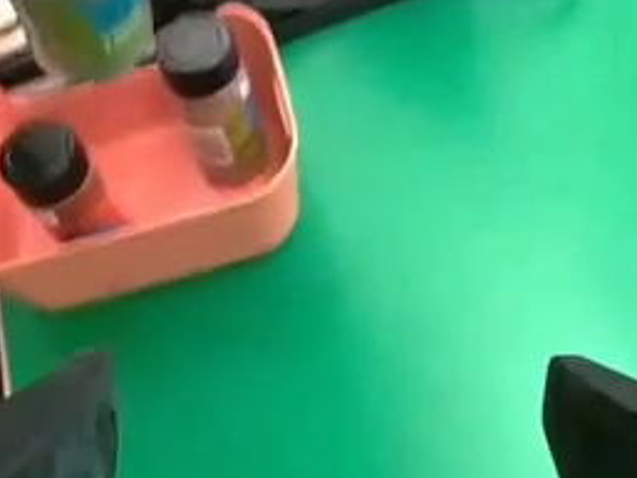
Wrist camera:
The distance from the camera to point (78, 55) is 0.26 meters.
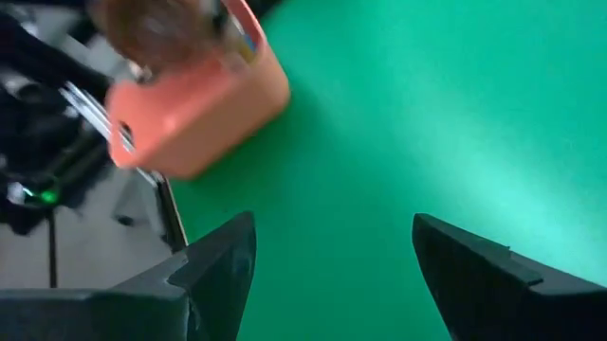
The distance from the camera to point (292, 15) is 0.42 meters.
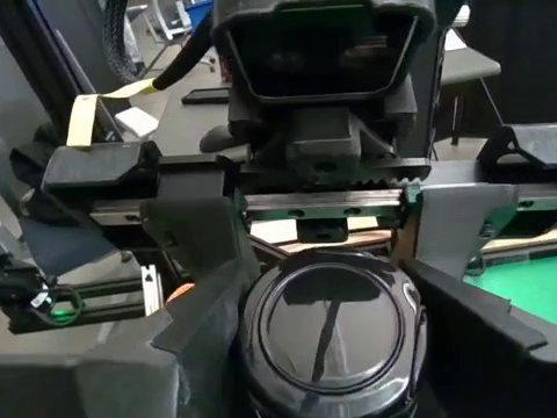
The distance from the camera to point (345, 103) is 0.12 meters.
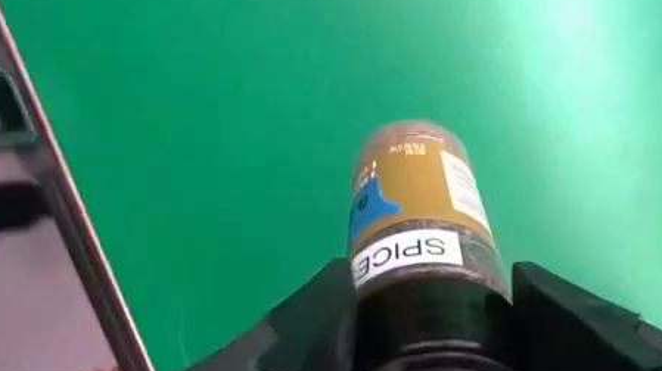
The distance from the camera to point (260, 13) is 0.28 meters.
